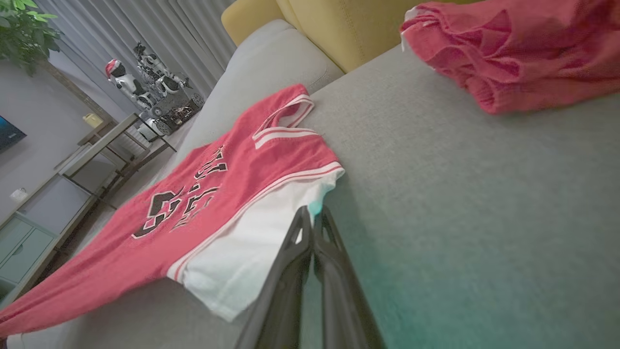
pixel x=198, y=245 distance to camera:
19.6 centimetres
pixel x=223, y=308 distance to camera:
14.9 centimetres
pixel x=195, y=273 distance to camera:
16.1 centimetres
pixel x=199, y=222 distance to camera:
23.4 centimetres
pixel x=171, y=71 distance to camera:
330.2 centimetres
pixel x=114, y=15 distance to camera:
283.1 centimetres
